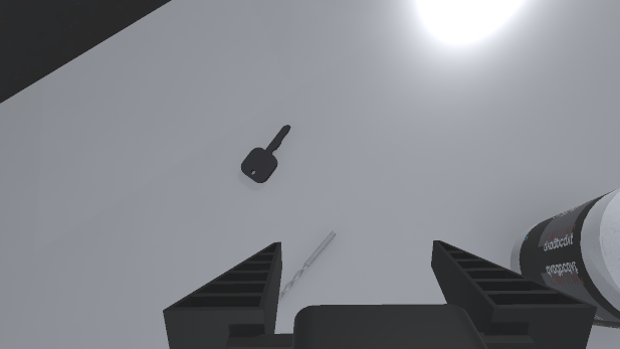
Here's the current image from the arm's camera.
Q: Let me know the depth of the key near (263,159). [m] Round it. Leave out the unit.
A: 0.28
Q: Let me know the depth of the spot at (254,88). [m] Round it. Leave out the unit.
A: 0.30
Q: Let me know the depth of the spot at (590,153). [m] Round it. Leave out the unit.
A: 0.24
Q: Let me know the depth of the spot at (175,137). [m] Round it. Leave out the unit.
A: 0.30
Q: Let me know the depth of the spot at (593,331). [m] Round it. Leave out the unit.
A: 0.21
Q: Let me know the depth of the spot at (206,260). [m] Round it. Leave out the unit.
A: 0.26
